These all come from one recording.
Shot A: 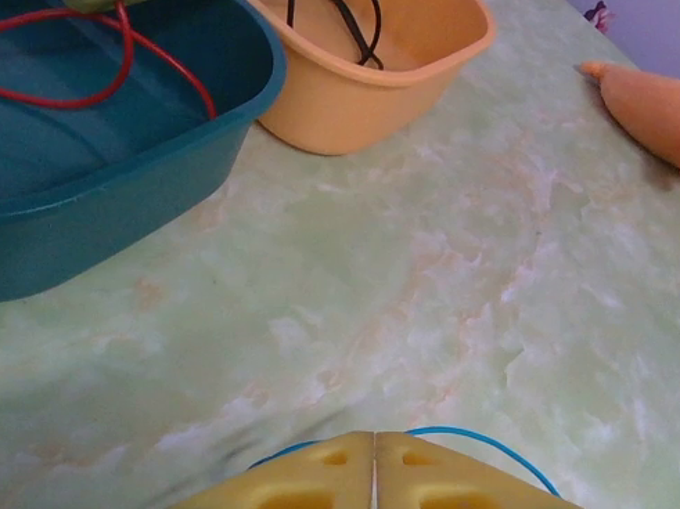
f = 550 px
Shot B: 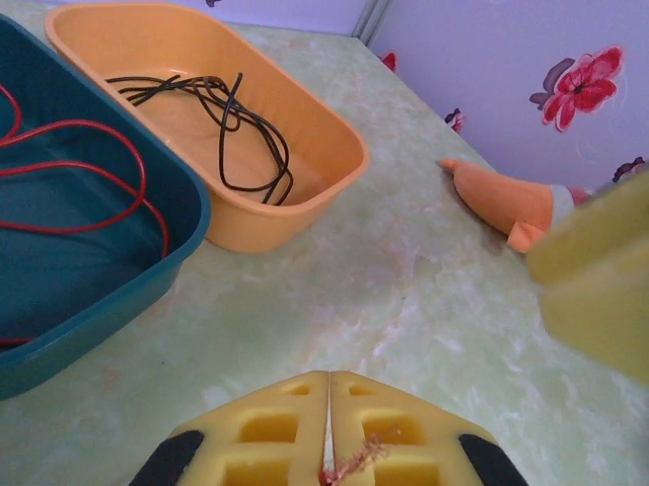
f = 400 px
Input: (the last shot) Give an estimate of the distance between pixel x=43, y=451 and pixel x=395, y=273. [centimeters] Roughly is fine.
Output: 27
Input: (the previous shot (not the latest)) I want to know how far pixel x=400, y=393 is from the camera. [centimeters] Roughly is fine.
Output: 22
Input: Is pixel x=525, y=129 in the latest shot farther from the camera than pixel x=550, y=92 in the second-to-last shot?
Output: yes
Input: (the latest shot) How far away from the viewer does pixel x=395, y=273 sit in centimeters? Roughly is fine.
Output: 36
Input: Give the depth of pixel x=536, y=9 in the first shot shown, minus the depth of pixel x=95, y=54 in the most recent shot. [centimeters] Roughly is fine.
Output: 21
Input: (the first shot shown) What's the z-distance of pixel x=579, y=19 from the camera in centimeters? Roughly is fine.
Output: 57
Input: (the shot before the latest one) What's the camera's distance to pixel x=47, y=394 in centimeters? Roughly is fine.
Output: 18
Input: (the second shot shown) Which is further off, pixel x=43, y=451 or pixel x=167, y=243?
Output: pixel x=167, y=243
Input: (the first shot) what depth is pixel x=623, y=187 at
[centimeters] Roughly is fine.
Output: 39
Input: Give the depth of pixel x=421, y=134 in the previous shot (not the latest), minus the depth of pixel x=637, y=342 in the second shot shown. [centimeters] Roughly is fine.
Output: 24
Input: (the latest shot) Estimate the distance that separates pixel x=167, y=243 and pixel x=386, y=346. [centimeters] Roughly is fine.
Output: 17
